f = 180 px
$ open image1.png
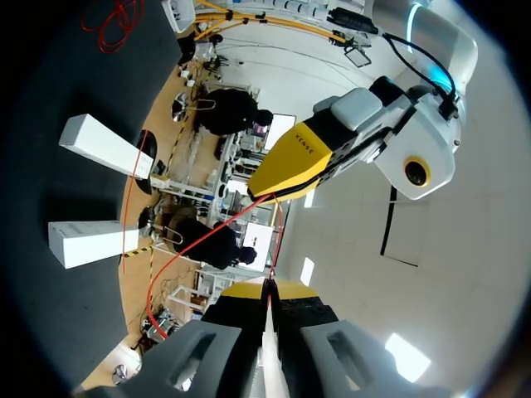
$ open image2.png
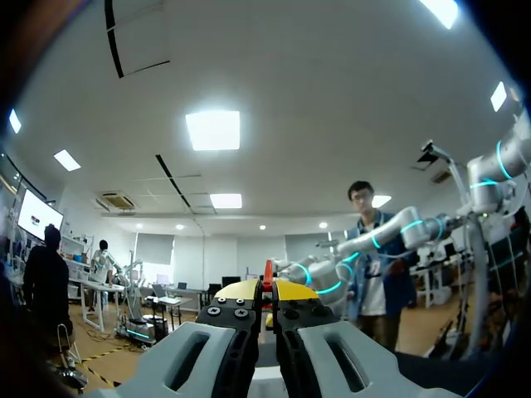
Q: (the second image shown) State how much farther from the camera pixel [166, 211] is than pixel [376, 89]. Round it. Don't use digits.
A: Two hundred forty-two centimetres
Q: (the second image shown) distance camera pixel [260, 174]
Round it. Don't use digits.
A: Two hundred seventy-three centimetres
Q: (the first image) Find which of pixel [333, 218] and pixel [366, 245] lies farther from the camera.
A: Pixel [333, 218]
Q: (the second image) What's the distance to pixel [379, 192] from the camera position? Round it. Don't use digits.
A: Three hundred sixty-one centimetres
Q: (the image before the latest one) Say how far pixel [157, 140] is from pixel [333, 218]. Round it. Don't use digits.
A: Three hundred seven centimetres
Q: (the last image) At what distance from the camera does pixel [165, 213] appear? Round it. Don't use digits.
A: Three hundred seventy-four centimetres
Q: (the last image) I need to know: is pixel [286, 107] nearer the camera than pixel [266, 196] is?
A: Yes
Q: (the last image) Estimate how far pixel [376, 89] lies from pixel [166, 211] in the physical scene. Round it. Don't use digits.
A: Four hundred fifty-two centimetres
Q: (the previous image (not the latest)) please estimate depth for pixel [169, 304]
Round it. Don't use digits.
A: Two hundred forty-four centimetres
